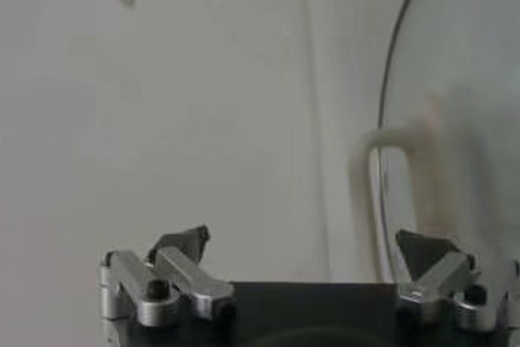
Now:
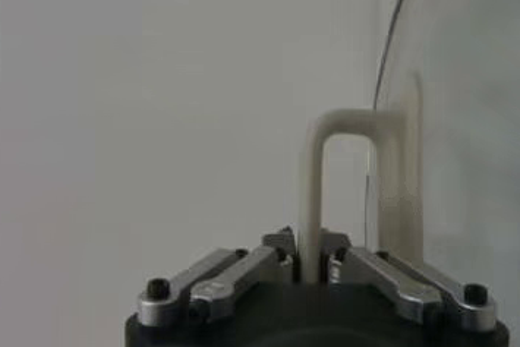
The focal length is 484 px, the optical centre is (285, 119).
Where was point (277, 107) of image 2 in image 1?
[224, 141]
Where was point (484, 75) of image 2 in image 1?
[398, 103]
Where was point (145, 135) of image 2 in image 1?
[99, 182]
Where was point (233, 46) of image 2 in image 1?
[177, 87]
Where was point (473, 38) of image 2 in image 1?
[387, 71]
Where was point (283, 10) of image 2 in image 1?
[221, 49]
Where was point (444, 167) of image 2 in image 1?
[377, 185]
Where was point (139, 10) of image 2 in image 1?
[82, 62]
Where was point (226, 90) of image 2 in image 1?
[174, 129]
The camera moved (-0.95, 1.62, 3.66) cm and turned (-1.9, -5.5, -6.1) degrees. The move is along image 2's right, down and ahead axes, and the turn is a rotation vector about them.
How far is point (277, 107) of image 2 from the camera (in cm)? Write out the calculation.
Match in image 1: (224, 141)
Lens distortion: small
Without the rotation = (224, 141) rotated by (1.9, 5.5, 6.1) degrees = (270, 121)
Disparity in y = 121 - 107 = 14 px
Pixels from centre = 121 - 119 = 2 px
Depth = (focal length * move down - pixels from centre * move ahead) / disparity = (484 * 1.62 - 2 * 3.66) / 14 = (784.08 - 7.32) / 14 = 776.76 / 14 = 55.5 cm
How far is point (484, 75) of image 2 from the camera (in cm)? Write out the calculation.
Match in image 1: (398, 103)
Lens distortion: small
Without the rotation = (398, 103) rotated by (1.9, 5.5, 6.1) degrees = (450, 101)
Disparity in x = 450 - 484 = -34 px
Pixels from centre = 450 - 285 = 165 px
Depth = (focal length * move right - pixels from centre * move ahead) / disparity = (484 * (-0.95) - 165 * 3.66) / (-34) = (-459.8 - 603.9) / (-34) = -1063.7 / (-34) = 31.3 cm
